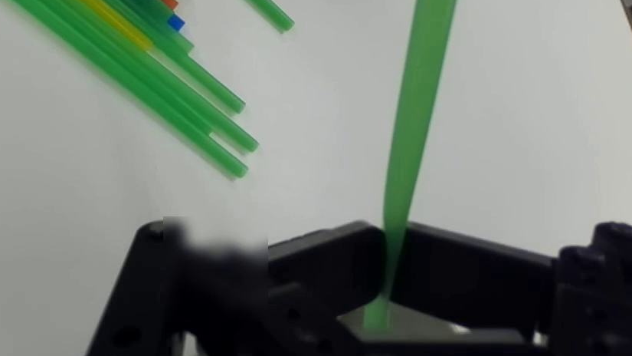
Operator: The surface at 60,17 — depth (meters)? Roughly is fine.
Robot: about 0.25 meters
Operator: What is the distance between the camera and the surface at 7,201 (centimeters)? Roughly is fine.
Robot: about 22 centimeters
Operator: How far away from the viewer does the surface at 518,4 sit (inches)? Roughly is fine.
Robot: about 21 inches
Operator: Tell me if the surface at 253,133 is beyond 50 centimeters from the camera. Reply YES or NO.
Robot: NO
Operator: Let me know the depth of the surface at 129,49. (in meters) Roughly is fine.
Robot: about 0.27 meters
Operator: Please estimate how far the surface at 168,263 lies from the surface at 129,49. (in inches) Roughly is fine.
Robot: about 8 inches
